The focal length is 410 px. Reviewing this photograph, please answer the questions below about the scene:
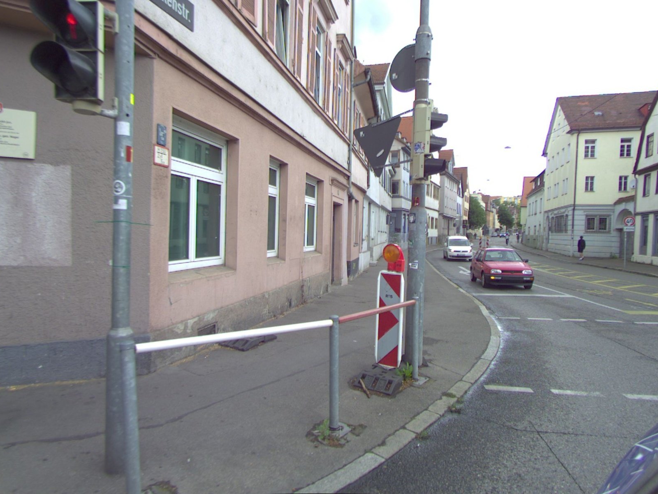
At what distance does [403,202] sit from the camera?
38.4m

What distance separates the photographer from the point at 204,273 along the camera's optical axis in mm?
5268

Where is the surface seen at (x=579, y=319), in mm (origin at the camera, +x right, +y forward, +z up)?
(5187, 8598, -1445)

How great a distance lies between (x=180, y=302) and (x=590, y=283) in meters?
16.7

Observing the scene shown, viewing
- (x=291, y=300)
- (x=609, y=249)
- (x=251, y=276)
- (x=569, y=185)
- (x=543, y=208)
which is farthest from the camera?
(x=543, y=208)

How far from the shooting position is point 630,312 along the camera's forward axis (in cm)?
943

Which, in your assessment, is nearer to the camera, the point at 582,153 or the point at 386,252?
the point at 386,252

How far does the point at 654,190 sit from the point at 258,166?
33.1 meters

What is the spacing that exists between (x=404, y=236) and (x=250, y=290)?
34.8m

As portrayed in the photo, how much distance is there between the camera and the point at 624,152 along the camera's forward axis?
3563 cm

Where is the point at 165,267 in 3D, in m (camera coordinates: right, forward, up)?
(-1.92, 4.77, -0.23)

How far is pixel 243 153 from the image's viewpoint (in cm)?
609

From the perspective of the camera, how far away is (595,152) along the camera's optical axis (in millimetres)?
40132

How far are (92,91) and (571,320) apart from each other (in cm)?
900

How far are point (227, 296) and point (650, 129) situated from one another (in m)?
35.9

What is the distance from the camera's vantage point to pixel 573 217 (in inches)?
1466

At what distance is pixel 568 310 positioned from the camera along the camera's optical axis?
9792 mm

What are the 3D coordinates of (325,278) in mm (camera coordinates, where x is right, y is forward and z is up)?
(-90, 11215, -815)

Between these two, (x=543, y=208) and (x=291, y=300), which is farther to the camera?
(x=543, y=208)

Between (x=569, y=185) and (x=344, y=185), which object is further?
(x=569, y=185)

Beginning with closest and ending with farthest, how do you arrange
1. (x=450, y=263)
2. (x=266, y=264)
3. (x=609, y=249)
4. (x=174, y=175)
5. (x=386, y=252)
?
(x=174, y=175) → (x=266, y=264) → (x=450, y=263) → (x=386, y=252) → (x=609, y=249)

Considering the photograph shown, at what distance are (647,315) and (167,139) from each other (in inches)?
401

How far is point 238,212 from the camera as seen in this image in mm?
6035
